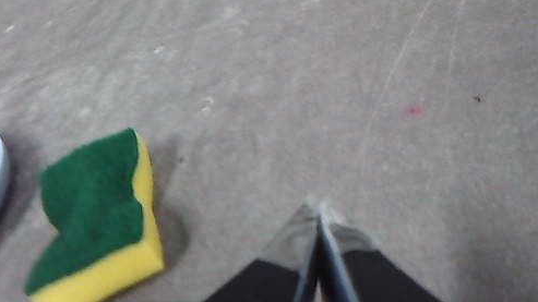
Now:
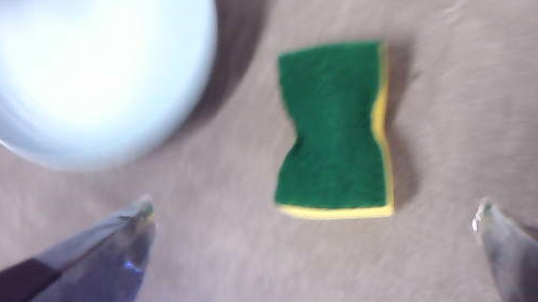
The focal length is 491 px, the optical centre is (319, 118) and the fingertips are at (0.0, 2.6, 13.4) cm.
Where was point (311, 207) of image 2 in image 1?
[63, 274]
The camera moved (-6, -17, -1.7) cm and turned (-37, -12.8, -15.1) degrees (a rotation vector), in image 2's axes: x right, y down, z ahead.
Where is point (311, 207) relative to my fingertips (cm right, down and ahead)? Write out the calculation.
Match in image 1: (63, 274)
Lens distortion: small
Corrected for the turn = (63, 274) rotated by (37, 12.8, 15.1) degrees = (195, -109)
Shift in y = -109 - 207 = -316 px
Pixels from centre = -109 - 118 = -227 px
Depth = (focal length · move down - pixels from centre · move ahead) / shift = (491 · (-17) - (-227) · (-1.7)) / (-316) = (-8347 - 385.9) / (-316) = -8732.9 / (-316) = 27.6 cm
Right of the camera = (x - centre x) · depth / focal length = (311 - 319) · 27.6 / 491 = -0.4 cm
Down from the camera = (y - centre y) · depth / focal length = (207 - 118) · 27.6 / 491 = 5.0 cm
From the fingertips = (right, down, depth) - fingertips = (-0.4, 5.0, 27.6) - (0.0, 2.6, 13.4) = (-0.4, 2.4, 14.2) cm
Between the fingers? no
